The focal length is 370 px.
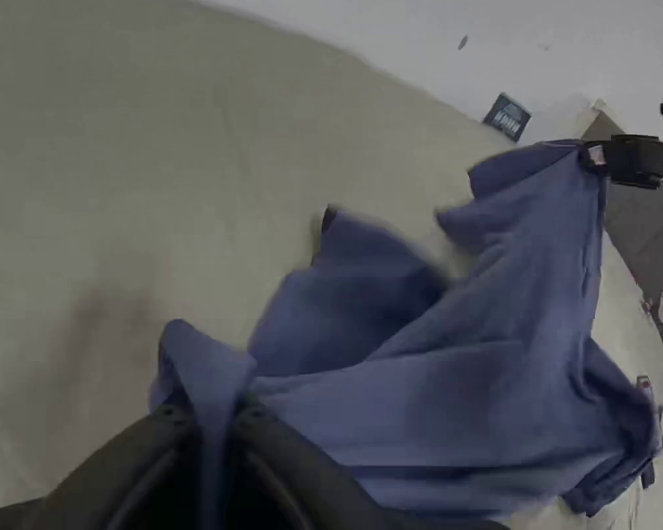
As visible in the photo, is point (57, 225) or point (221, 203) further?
point (221, 203)

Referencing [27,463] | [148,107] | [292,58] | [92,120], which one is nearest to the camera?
[27,463]

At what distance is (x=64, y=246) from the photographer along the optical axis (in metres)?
0.201

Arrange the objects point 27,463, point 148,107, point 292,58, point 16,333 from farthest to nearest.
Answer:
point 292,58, point 148,107, point 16,333, point 27,463

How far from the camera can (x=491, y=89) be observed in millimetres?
1088

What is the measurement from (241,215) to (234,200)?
0.017m

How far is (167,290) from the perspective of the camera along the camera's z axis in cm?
22.8

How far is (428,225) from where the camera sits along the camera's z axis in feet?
1.507

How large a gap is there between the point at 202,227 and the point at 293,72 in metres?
0.445

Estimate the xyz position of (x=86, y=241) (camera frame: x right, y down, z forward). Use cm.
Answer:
(-16.2, -1.4, 21.2)

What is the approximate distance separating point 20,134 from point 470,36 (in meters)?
1.143

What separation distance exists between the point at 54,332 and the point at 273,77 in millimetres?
498

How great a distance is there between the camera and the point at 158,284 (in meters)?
0.226

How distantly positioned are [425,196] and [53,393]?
0.475 meters

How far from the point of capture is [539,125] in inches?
47.76

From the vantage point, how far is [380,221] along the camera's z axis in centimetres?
40.5

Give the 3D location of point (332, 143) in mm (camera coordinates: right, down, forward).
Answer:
(6, -155, 470)

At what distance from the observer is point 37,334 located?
0.535 feet

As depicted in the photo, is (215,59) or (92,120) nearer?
(92,120)

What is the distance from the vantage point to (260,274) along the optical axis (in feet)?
0.909

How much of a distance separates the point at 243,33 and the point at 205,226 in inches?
22.49

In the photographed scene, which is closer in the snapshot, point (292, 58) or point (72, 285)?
point (72, 285)

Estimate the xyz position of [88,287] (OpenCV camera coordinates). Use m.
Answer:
(-0.148, 0.016, 0.197)
